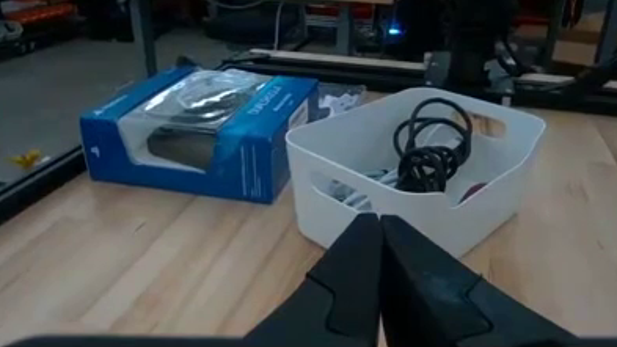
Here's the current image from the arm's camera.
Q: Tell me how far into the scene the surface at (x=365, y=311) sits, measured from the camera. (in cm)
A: About 6.6 centimetres
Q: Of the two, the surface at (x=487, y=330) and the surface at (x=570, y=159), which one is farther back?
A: The surface at (x=570, y=159)
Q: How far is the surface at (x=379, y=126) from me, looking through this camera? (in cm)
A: About 47.2 centimetres
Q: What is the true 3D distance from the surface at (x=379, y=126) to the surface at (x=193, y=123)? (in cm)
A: About 16.8 centimetres
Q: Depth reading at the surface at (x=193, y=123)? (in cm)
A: About 45.8 centimetres
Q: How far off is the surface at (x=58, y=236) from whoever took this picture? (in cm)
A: About 41.2 centimetres
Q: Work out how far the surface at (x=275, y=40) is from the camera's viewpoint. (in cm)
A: About 293.1 centimetres
